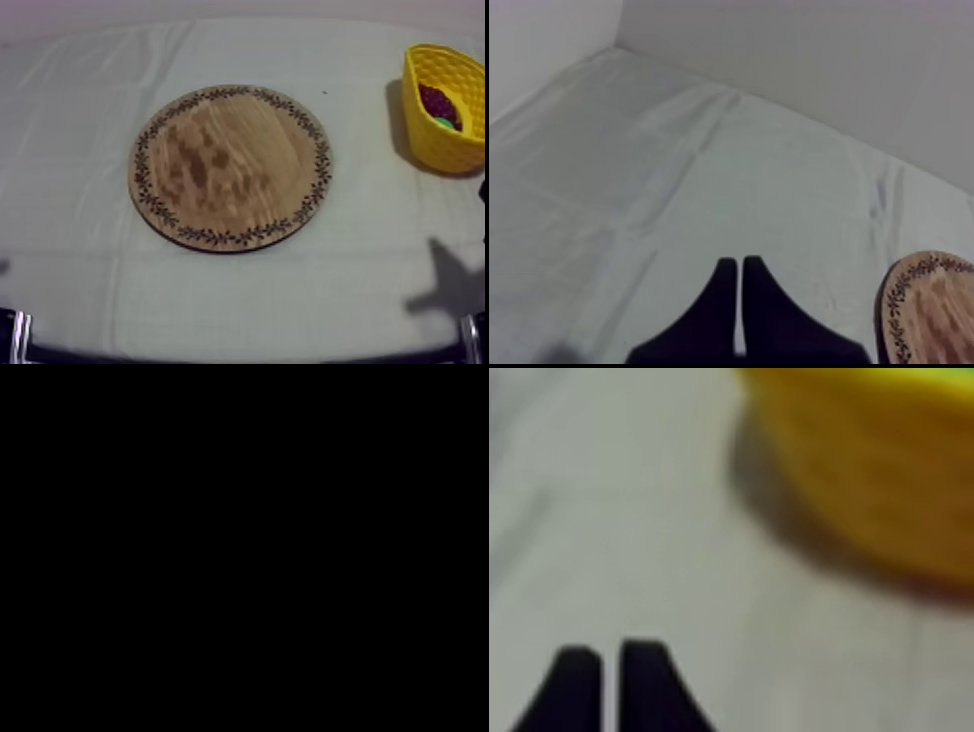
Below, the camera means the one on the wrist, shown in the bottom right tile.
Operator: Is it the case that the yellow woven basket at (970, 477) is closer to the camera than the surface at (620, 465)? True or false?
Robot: True.
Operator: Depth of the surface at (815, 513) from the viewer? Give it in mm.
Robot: 324
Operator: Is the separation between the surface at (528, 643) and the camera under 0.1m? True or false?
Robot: False.
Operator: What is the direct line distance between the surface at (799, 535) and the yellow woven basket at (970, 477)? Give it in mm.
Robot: 91
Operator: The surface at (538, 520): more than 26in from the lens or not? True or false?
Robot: False.
